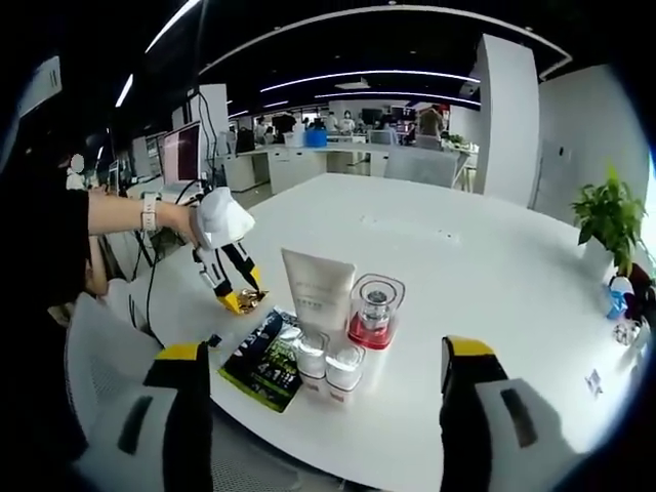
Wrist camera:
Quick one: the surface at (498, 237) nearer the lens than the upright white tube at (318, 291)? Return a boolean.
False
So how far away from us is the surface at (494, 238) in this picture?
The range from the camera to the surface at (494, 238) is 51.0 centimeters.
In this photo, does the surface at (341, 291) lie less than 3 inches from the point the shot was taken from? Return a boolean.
False
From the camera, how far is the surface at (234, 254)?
In this image, the depth of the surface at (234, 254) is roughly 34.4 centimeters.
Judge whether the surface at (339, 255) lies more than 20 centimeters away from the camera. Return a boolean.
True
